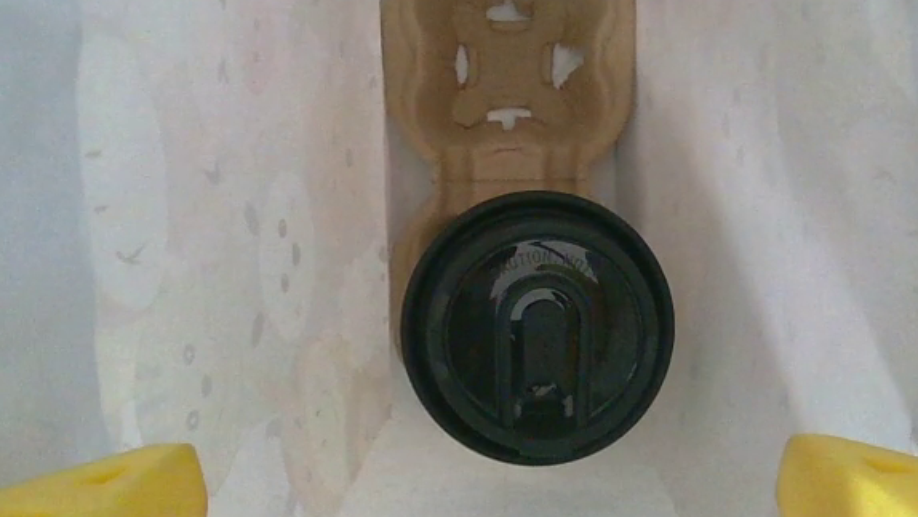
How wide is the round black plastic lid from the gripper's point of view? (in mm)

Approximately 84 millimeters.

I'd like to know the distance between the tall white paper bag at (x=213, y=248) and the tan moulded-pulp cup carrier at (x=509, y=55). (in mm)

Approximately 207 millimeters.

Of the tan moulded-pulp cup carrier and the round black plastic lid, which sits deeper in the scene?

The tan moulded-pulp cup carrier.

